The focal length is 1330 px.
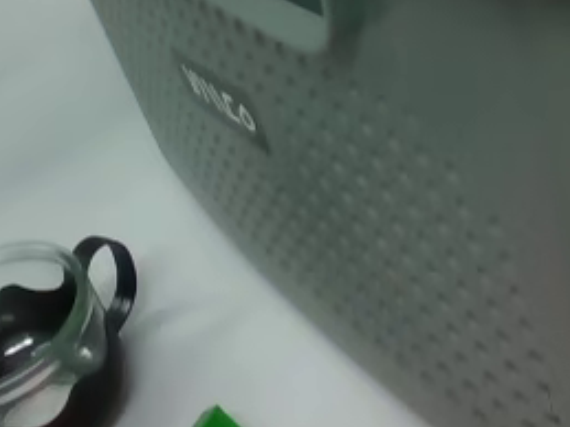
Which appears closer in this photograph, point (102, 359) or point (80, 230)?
point (102, 359)

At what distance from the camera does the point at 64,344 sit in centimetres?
42.4

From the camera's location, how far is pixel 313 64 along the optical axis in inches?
12.52

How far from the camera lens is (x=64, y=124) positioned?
618 mm

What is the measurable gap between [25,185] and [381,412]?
22.8 centimetres

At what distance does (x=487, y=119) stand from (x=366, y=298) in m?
0.12

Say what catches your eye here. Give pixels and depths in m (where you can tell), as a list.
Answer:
- teacup (5, 357)
- bin (568, 159): 0.253 m

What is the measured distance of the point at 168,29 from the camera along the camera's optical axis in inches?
15.91

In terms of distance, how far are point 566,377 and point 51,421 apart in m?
0.19

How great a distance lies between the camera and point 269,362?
457 mm

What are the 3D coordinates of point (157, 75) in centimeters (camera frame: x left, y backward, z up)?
(4.3, -45.4, 4.7)

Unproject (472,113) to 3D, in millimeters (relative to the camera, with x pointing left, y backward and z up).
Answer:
(-37, -267, 20)

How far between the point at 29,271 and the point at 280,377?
9.8cm

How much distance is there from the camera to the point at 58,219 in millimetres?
559

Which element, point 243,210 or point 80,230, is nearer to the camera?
point 243,210

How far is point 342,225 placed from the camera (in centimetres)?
36.3

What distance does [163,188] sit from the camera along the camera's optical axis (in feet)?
1.82

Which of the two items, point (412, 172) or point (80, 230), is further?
point (80, 230)
